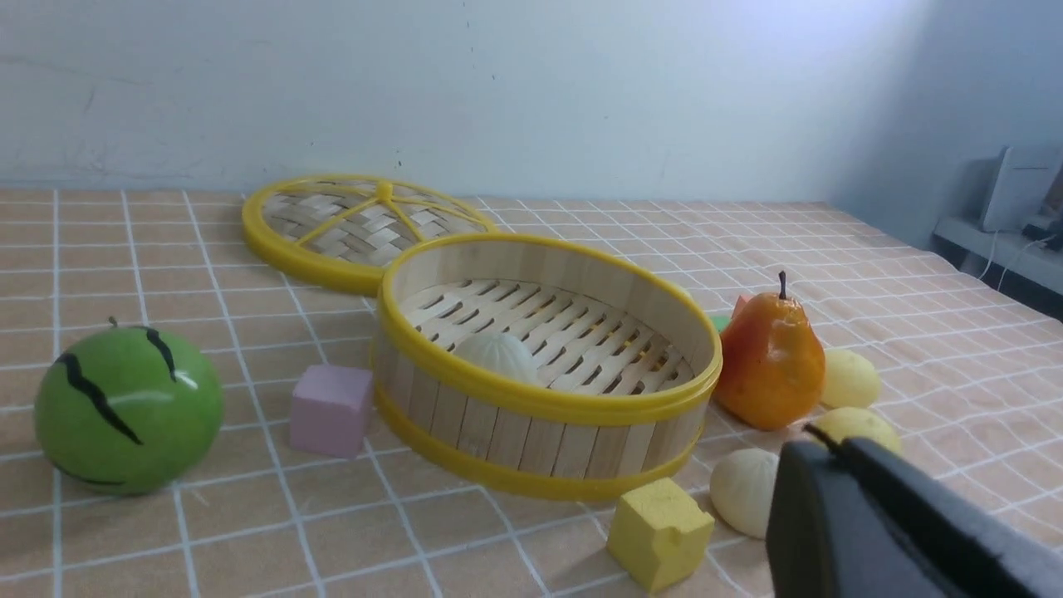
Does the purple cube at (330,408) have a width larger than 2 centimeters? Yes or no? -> Yes
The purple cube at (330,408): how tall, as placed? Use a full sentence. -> In this pose, the height of the purple cube at (330,408) is 3.4 centimeters.
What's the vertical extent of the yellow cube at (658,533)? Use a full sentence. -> The yellow cube at (658,533) stands 3.3 centimeters high.
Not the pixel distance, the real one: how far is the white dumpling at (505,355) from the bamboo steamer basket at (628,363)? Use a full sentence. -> The 3D distance between the white dumpling at (505,355) and the bamboo steamer basket at (628,363) comes to 12.3 centimeters.
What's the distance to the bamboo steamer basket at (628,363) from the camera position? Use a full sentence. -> Measured from the camera, the bamboo steamer basket at (628,363) is 50.1 centimeters away.
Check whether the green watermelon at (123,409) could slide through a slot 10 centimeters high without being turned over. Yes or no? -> Yes
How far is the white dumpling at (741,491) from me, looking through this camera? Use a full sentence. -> Measured from the camera, the white dumpling at (741,491) is 39.8 centimeters away.
